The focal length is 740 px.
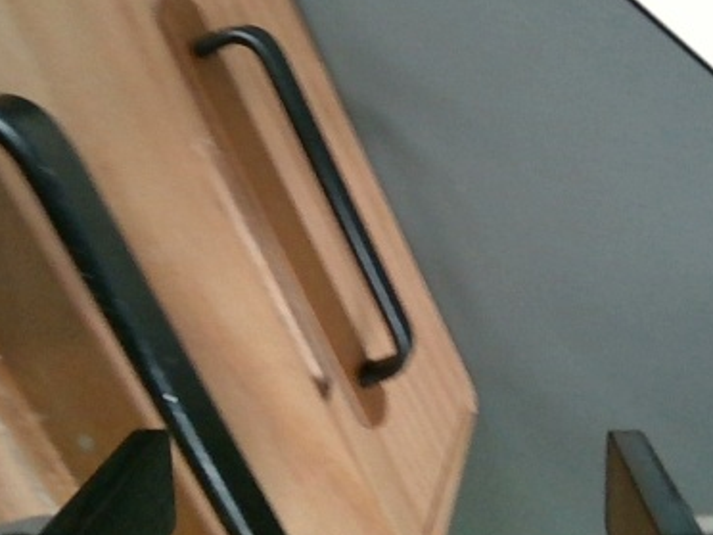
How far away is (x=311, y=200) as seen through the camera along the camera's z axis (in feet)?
1.178

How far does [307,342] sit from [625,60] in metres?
0.227

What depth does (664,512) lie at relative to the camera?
108 mm

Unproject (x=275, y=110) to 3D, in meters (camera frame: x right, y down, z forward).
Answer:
(-0.039, -0.076, 0.354)

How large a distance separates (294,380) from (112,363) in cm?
10.7

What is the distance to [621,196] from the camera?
0.410 meters

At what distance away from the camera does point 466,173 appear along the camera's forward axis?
0.434 m

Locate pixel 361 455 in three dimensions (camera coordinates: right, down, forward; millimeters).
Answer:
(3, 81, 332)

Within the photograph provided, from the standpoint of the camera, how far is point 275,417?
0.282 meters

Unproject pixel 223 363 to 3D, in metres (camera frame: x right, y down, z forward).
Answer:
(-0.045, 0.032, 0.262)

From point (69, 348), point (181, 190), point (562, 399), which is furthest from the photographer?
point (562, 399)

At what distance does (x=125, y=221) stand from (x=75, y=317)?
0.051m

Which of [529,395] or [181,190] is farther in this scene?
[529,395]

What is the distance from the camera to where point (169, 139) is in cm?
27.1

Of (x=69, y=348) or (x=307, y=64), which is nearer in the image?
(x=69, y=348)

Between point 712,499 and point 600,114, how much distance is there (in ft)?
0.872

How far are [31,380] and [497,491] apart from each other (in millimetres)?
402

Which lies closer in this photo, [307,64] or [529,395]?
[307,64]

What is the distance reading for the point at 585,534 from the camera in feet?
1.687

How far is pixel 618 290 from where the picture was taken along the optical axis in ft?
1.426

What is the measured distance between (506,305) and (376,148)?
127mm

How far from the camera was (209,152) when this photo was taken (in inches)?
11.57

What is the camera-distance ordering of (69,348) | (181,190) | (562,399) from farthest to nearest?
(562,399) → (181,190) → (69,348)
